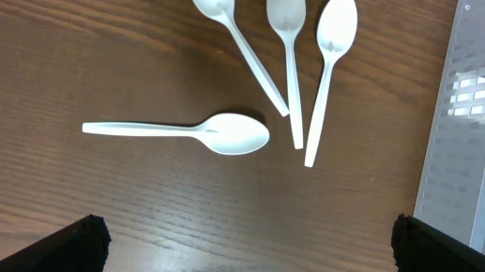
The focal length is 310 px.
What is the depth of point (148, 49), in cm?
28.3
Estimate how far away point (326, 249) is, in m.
0.30
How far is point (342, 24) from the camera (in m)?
0.29
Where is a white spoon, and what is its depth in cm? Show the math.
Pixel: (233, 134)
Endpoints: (103, 134), (268, 134)
Apparent span = 268 - 103 = 165 px
True span: about 15.1 cm
Distance = focal length * true span / apparent span = 310 * 15.1 / 165 = 28.4 cm
